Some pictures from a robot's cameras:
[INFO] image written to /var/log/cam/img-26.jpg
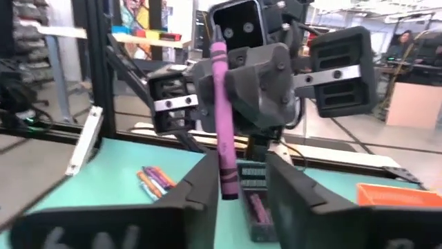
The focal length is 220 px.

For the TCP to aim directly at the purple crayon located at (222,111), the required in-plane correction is 1.1 cm left and 2.1 cm up.
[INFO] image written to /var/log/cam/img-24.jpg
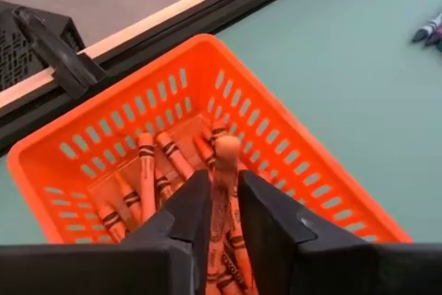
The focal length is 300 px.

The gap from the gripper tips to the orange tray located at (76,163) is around 8.9 cm.
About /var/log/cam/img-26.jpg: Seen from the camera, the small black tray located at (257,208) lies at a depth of 39.1 cm.
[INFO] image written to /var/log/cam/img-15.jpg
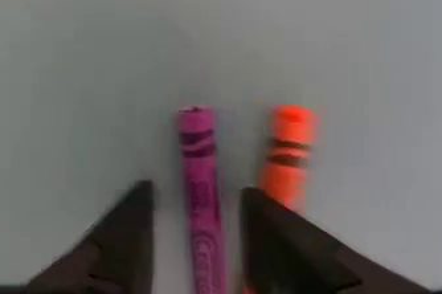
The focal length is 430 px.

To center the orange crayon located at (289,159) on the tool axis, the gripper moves 1.9 cm right and 1.5 cm up.
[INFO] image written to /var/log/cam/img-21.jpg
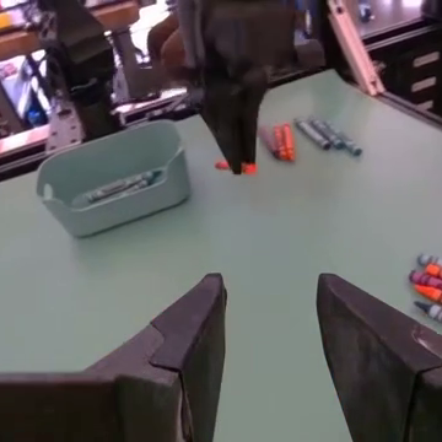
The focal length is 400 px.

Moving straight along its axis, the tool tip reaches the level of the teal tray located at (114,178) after 37.8 cm.
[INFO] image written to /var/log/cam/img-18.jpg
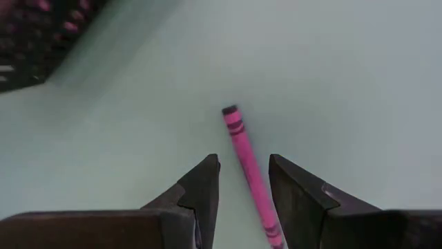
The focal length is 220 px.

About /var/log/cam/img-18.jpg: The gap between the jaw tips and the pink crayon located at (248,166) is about 0.7 cm.
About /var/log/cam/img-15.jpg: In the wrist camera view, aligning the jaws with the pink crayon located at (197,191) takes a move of 0.2 cm left and 0.9 cm up.
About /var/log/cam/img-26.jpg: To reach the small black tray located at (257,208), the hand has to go right.
